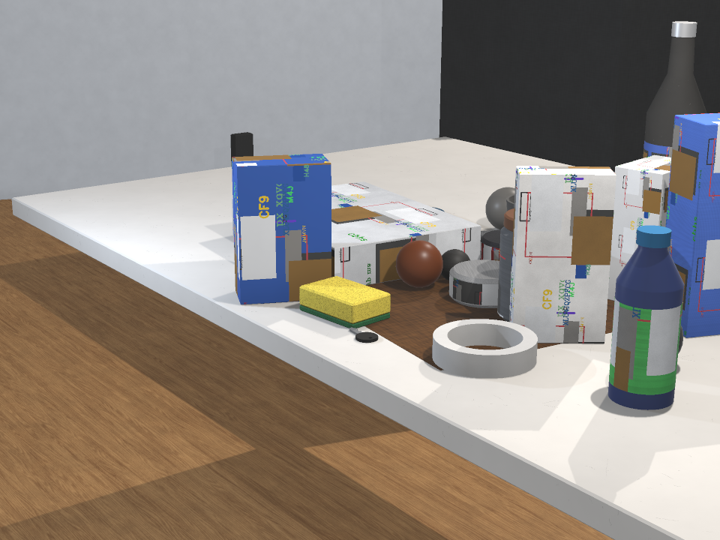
<question>Checking: how far is the spot at pixel (609, 243) from my camera right now? Measure in centimetres.</question>
<answer>The camera sees the spot at pixel (609, 243) at a depth of 118.6 cm.</answer>
<question>Checking: how far is the box @ (562, 252) from my camera right now? Measure in centimetres.</question>
<answer>The camera sees the box @ (562, 252) at a depth of 118.9 cm.</answer>
<question>Checking: how far is the bottle @ (646, 325) from my camera right now? Measure in centimetres.</question>
<answer>The camera sees the bottle @ (646, 325) at a depth of 103.4 cm.</answer>
